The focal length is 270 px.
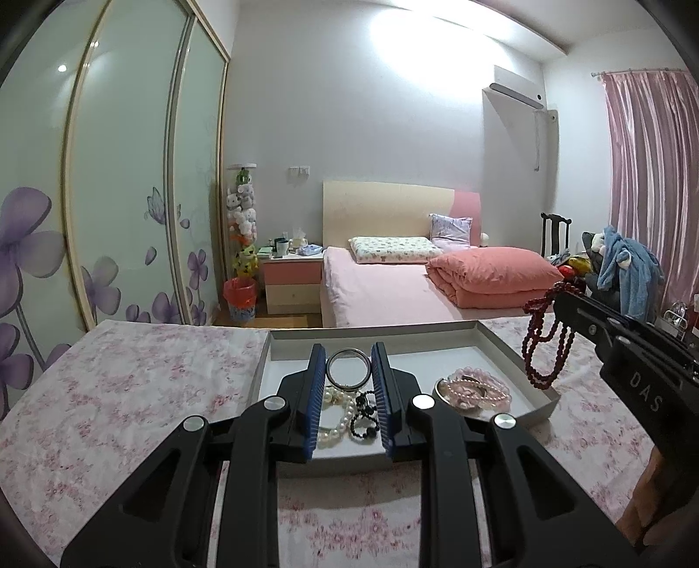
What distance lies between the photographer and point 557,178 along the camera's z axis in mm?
2297

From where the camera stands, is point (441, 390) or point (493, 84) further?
point (493, 84)

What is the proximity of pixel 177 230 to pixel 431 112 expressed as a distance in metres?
2.294

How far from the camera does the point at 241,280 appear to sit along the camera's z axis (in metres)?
2.012

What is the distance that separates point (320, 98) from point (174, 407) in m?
2.396

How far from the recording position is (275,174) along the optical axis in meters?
2.066

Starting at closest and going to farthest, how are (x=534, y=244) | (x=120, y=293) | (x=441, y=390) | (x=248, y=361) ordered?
(x=441, y=390) < (x=248, y=361) < (x=120, y=293) < (x=534, y=244)

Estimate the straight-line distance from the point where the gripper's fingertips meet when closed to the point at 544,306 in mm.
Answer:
127

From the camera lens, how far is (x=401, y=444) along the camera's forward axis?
6.5 cm

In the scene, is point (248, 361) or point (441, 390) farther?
point (248, 361)

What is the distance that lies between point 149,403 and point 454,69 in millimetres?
3110

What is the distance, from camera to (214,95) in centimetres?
156.3

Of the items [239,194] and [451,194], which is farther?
[451,194]

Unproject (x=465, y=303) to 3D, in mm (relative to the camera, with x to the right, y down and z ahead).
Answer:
(575, 96, 1245)

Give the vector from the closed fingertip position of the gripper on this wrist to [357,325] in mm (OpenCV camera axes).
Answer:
(37, 136, 964)

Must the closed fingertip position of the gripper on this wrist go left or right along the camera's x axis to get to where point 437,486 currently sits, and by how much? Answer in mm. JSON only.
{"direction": "right", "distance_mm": 20}

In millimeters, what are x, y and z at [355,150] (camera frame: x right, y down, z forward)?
(58, -1131, 2093)

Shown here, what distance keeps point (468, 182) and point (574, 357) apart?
2.385 m

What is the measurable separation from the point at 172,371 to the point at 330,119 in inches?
88.95

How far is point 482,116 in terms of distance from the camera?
2.092 meters

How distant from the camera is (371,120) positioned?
2.022 meters

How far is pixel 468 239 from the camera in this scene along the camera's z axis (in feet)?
7.393

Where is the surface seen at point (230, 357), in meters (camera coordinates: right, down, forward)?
(-0.167, 0.104, 0.348)

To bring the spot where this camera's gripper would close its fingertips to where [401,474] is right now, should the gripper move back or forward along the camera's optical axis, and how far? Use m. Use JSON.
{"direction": "forward", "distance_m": 0.059}

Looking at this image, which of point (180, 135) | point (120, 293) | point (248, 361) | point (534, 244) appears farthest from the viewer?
point (534, 244)

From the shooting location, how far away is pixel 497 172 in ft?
7.528

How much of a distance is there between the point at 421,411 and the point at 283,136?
92.71 inches
